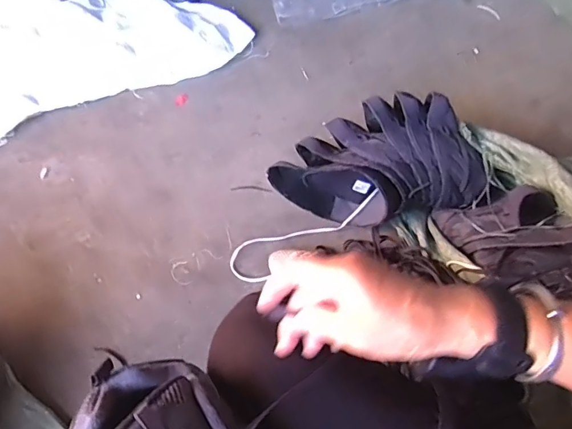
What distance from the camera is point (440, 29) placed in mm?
1168

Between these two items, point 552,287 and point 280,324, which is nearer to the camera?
point 280,324

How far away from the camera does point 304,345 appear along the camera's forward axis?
34.9cm

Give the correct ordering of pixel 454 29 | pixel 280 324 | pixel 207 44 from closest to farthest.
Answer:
pixel 280 324, pixel 207 44, pixel 454 29

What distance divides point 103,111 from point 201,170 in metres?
0.270

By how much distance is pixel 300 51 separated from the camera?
3.591 feet

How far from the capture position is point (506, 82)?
108.3 cm

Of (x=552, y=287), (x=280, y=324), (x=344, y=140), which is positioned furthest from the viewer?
(x=344, y=140)

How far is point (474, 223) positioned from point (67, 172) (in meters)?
0.799

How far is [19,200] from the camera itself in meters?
0.905

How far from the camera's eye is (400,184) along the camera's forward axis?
0.790 meters

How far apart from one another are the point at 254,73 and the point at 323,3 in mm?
289

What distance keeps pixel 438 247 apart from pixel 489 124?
1.672 ft

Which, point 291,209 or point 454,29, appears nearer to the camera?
point 291,209

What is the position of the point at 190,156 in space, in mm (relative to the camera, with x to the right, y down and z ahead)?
(-203, -124, 952)

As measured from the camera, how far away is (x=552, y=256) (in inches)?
28.24

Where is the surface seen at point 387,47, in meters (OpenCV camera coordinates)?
(0.254, -0.417, 1.122)

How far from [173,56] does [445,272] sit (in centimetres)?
76.7

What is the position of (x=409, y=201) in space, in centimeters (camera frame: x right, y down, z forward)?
(22.7, -2.5, 82.8)

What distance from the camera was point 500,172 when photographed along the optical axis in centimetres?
82.9

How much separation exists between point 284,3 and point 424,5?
377 mm

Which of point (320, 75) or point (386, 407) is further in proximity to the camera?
point (320, 75)

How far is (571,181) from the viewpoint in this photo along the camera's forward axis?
70.1cm
